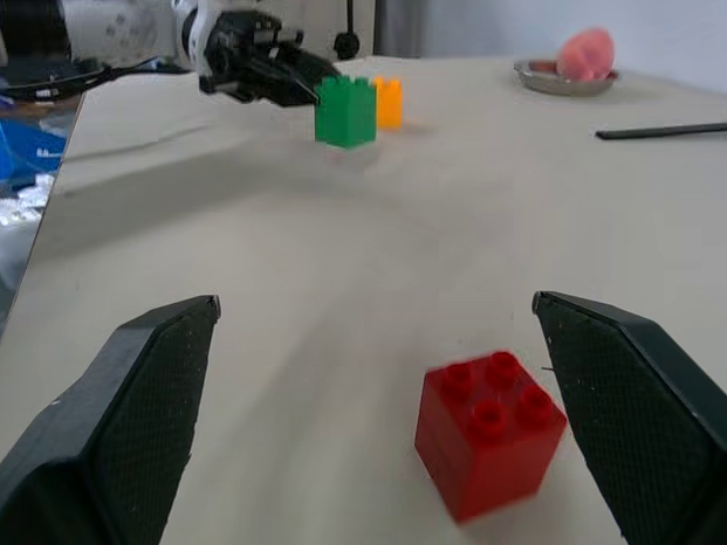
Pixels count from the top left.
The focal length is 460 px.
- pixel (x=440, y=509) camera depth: 5.8 inches
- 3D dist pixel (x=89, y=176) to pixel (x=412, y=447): 13.0 inches
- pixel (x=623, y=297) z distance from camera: 9.4 inches
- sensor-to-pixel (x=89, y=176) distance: 13.9 inches
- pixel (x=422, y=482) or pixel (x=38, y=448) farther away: Pixel (x=422, y=482)
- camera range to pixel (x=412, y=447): 6.5 inches
